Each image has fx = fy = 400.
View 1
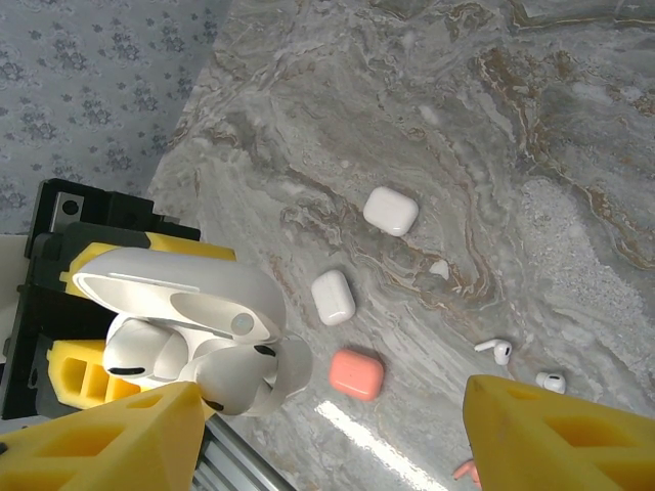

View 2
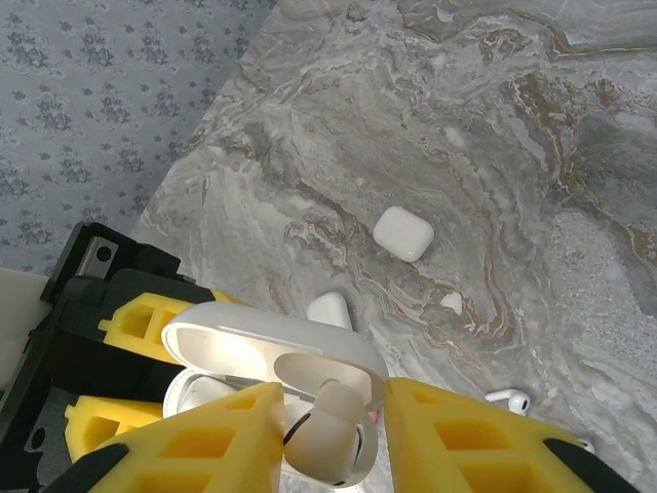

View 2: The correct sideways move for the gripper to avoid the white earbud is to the left.
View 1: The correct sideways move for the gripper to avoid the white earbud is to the left.
